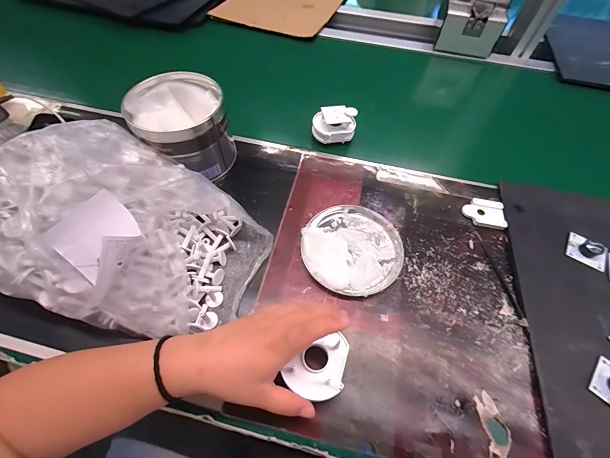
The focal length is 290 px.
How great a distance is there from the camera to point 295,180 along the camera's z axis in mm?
445

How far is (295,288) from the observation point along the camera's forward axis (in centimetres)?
35.6

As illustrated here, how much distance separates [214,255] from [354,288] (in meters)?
0.18

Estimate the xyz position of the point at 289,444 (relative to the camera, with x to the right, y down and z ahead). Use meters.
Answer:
(-0.015, 0.203, 0.275)

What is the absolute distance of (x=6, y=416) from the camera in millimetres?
245

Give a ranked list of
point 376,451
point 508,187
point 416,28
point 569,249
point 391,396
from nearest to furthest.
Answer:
point 376,451 < point 391,396 < point 569,249 < point 508,187 < point 416,28

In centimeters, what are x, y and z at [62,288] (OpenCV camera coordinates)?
(-23.9, 5.9, 28.7)

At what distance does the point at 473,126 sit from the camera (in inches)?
32.64

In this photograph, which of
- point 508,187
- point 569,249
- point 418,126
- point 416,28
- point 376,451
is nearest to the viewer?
point 376,451

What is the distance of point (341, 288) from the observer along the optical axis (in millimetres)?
352

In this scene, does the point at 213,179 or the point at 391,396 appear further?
the point at 213,179

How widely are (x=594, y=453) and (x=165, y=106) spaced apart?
0.63 metres

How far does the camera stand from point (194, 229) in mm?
366

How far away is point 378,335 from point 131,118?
1.407ft

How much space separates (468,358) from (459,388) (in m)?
0.03

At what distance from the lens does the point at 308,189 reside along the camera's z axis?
0.44 meters

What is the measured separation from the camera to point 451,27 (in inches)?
25.01

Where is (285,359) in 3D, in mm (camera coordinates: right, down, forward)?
(-17, 115, 257)

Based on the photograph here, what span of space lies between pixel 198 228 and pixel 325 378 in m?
0.23

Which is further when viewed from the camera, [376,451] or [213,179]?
[213,179]

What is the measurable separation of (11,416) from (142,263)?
0.513 feet

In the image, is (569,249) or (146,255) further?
(569,249)

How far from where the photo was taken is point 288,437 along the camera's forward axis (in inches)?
10.89
